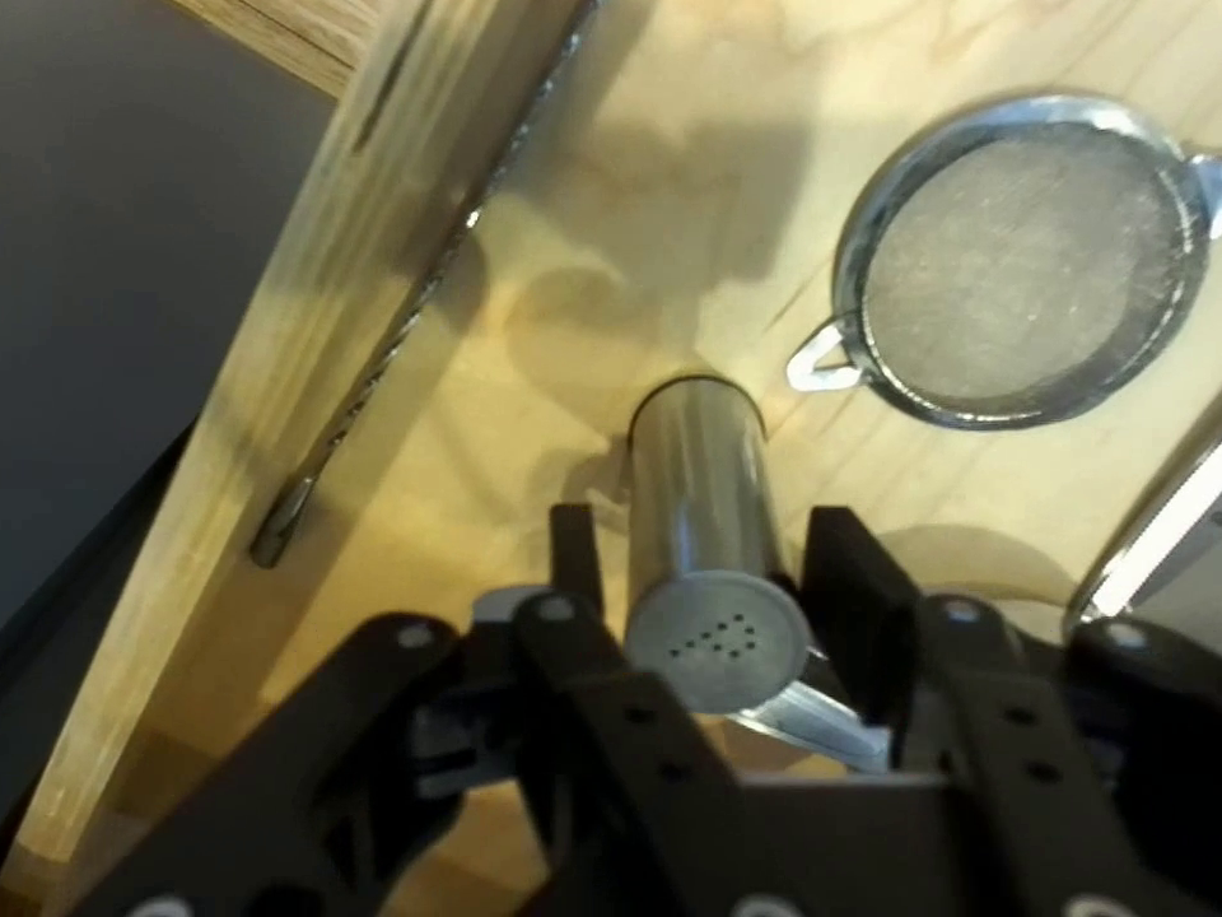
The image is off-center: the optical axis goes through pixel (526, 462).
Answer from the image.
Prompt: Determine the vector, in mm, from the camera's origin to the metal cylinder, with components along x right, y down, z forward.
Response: (32, 26, 159)

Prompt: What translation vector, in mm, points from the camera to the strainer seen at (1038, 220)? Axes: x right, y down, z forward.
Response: (109, -51, 198)

